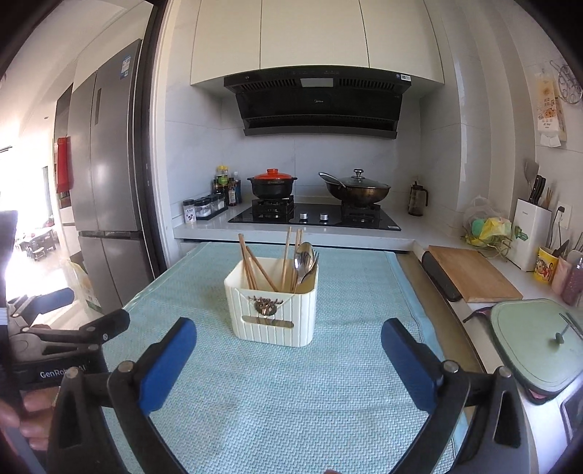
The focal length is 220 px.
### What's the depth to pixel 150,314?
18.4 inches

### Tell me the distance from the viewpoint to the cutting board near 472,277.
17.2 inches

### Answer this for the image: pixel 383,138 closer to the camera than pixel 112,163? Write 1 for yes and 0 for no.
0

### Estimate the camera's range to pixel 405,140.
43.0 inches

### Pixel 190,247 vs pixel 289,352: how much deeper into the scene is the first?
22.7 inches

